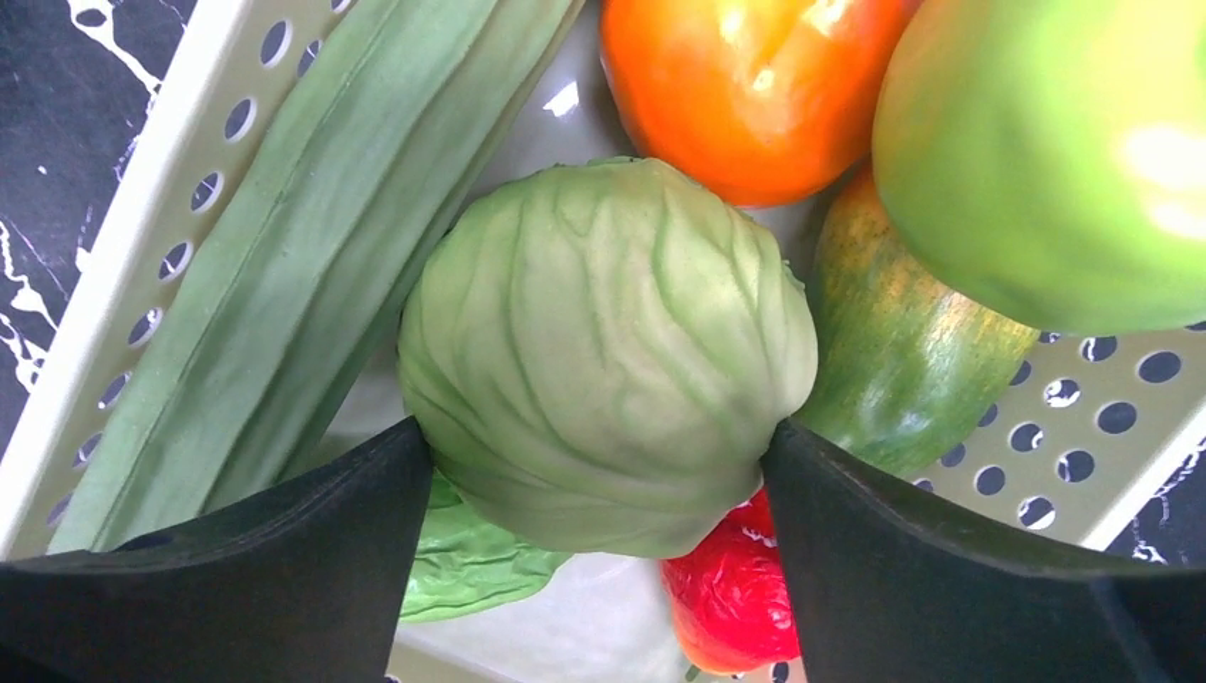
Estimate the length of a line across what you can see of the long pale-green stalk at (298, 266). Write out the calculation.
Physical size ≈ 3.5 cm
Edge pixels: (220, 220), (395, 322)
Size in pixels = sqrt((395 - 220)^2 + (322 - 220)^2) = 203 px
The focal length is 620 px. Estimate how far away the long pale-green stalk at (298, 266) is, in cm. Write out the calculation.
Depth = focal length * physical size / size in pixels = 620 * 3.5 / 203 = 10.7 cm
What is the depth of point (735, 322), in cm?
11.5
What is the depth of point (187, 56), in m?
0.094
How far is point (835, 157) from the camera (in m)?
0.144
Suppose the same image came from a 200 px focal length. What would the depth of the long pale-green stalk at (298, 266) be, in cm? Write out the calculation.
Depth = focal length * physical size / size in pixels = 200 * 3.5 / 203 = 3.4 cm
